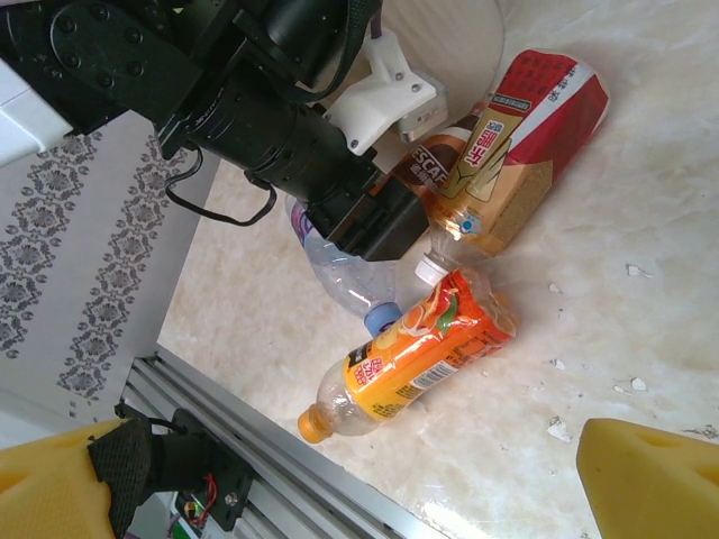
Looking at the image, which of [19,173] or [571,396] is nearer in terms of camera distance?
[571,396]

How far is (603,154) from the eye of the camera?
1.049 ft

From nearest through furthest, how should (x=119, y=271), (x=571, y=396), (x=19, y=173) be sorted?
(x=571, y=396) → (x=19, y=173) → (x=119, y=271)

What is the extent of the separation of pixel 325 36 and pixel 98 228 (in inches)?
25.01

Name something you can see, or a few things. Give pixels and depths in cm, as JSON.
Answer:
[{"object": "orange bottle", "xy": [416, 359], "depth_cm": 31.1}]

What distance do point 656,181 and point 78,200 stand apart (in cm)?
75.4

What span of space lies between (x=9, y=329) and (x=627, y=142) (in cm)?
80.4

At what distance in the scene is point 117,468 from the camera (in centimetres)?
8.4

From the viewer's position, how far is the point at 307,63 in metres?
0.232

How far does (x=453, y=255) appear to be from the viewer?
332mm

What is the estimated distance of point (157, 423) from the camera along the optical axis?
0.567 metres

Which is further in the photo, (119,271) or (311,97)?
(119,271)

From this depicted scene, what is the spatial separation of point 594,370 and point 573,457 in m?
0.057

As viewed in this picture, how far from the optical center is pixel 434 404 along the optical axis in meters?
0.356

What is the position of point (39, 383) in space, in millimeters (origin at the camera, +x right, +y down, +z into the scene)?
(-269, 92, 367)

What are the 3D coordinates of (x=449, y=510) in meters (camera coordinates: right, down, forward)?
(0.066, 0.173, 0.322)

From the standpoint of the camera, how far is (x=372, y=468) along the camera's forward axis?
37.8 cm

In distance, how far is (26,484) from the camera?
0.214ft
